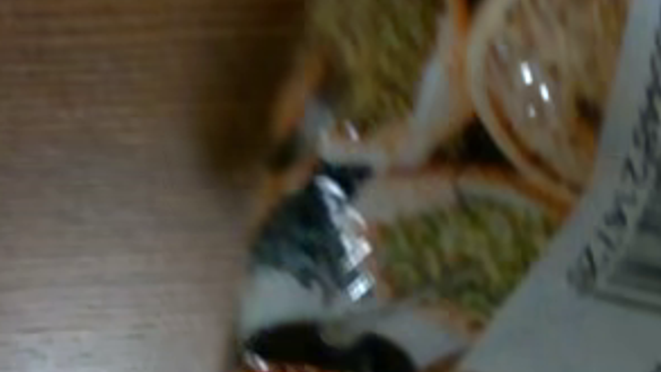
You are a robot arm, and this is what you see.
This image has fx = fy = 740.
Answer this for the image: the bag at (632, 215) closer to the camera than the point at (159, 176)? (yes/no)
yes
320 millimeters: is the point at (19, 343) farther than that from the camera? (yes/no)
no
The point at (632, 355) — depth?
roughly 5.8 centimeters
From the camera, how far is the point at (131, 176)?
roughly 13.5 centimeters
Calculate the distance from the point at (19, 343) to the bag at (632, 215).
roughly 13.1 centimeters
